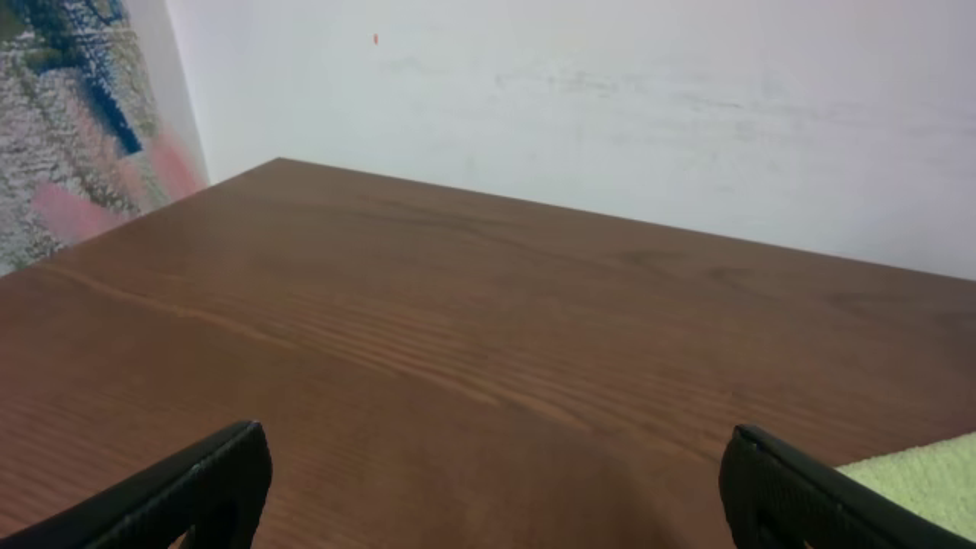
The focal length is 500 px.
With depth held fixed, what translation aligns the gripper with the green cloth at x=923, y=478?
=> 10 inches to the right, 7 inches down
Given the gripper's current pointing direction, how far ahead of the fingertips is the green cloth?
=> 6 inches
